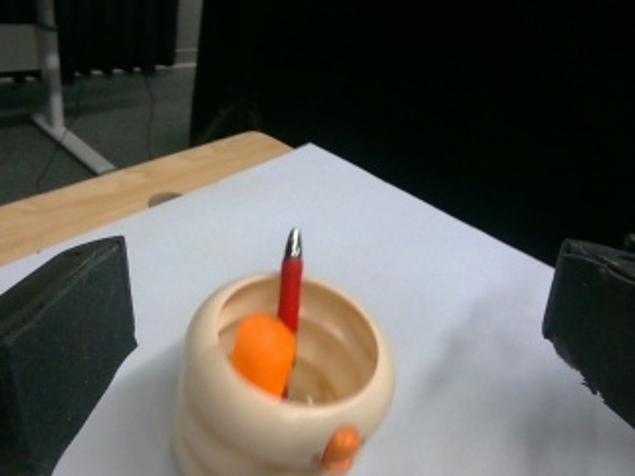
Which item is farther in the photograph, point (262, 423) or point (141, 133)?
point (141, 133)

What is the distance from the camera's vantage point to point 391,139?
121.5 centimetres

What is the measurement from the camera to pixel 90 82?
209.0cm

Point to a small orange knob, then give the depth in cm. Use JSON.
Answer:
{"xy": [340, 449], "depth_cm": 17.3}

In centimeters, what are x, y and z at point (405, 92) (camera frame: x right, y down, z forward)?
(23.3, -38.7, 115.5)

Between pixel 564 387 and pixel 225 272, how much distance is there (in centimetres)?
30.3

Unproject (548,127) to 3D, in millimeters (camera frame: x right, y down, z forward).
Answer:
(519, -248, 991)

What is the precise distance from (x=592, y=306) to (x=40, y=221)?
43.0 cm

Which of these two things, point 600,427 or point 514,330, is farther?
point 514,330

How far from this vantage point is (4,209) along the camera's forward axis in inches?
15.03

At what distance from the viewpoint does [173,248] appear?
1.229 ft

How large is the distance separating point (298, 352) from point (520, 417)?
189 mm

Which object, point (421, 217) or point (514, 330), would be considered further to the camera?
point (421, 217)

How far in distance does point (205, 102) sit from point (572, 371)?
4.573 ft

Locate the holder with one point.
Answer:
(284, 395)

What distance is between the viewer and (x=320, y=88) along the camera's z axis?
1.309 m

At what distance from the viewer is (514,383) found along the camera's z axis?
35.8cm

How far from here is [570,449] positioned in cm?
32.0

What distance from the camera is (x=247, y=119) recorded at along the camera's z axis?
1537 millimetres
